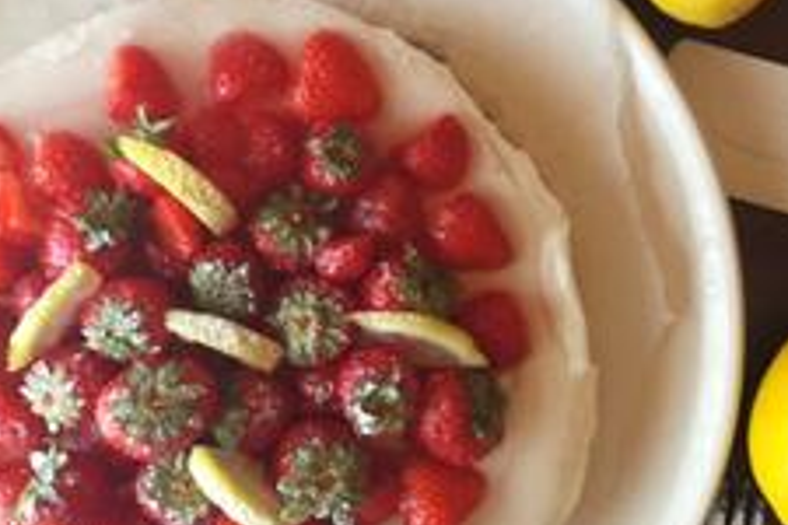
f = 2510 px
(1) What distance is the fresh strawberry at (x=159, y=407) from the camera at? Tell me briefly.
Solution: Close to 79.8 cm.
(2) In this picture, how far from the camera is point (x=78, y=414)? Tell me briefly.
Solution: Maybe 81.1 cm.
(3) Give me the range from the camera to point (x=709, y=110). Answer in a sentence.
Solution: Its depth is about 88.8 cm.
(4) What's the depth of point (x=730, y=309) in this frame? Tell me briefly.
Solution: Depth: 86.1 cm.
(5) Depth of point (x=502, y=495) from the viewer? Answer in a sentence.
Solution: I'd say 83.7 cm.
